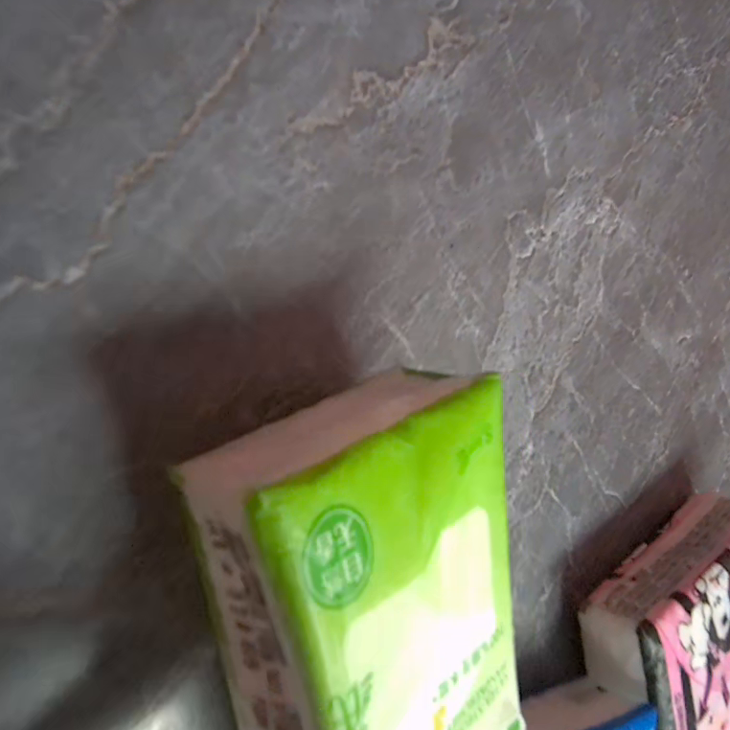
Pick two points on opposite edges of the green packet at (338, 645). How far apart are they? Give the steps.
Physical size ~ 4.9 cm
Edges: (226, 674), (510, 601)
Size in the image = sqrt((510 - 226)**2 + (674 - 601)**2) = 293 px
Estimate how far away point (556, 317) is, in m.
0.166
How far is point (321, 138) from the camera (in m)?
0.121
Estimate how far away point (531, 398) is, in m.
0.163
